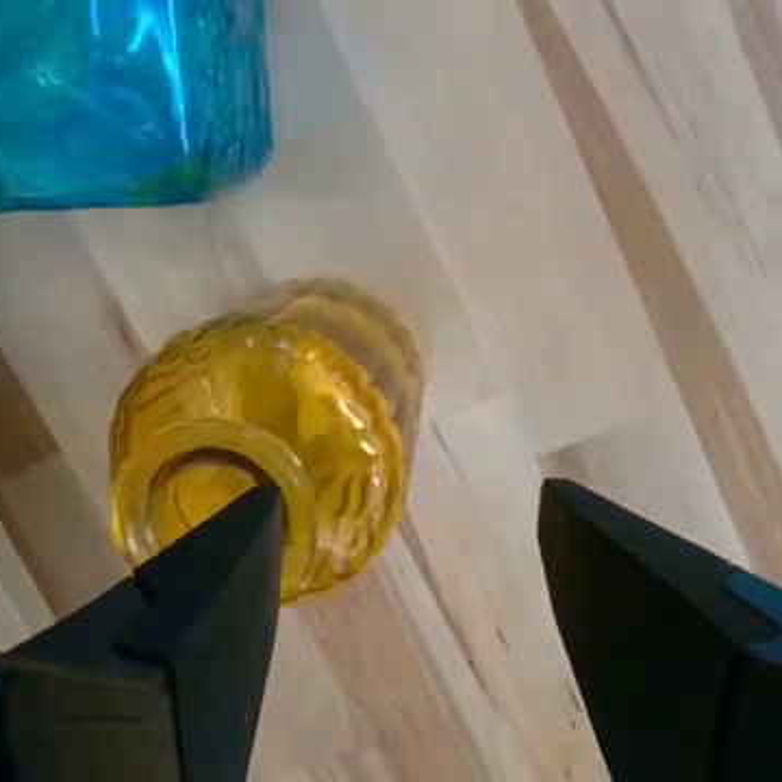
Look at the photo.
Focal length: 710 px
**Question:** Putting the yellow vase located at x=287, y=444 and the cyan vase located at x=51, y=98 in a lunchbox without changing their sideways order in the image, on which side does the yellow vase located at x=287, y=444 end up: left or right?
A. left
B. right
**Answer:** B

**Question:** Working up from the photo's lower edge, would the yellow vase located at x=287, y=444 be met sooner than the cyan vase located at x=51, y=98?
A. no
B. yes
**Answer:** B

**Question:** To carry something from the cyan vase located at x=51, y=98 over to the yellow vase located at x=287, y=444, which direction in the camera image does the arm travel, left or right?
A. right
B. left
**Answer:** A

